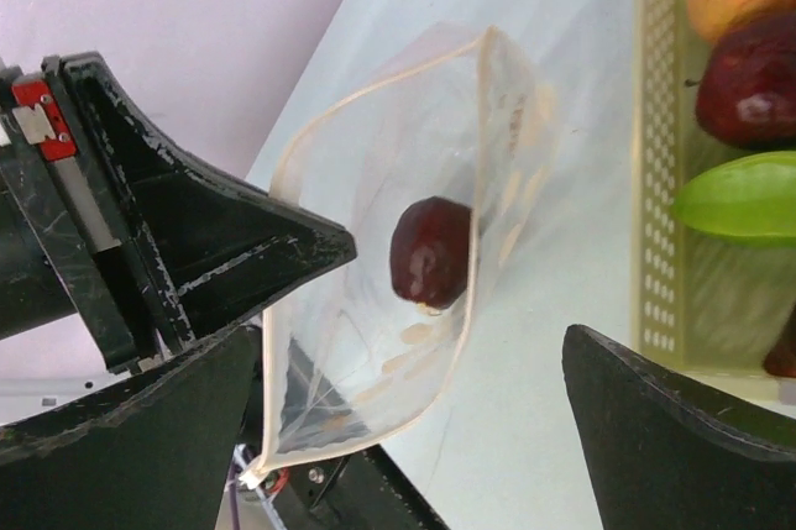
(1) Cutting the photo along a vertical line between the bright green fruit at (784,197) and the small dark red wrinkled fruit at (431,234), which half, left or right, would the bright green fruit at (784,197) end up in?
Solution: Right.
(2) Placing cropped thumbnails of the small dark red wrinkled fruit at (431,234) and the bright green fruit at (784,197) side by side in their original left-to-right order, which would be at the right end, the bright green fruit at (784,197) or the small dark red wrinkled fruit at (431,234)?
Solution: The bright green fruit.
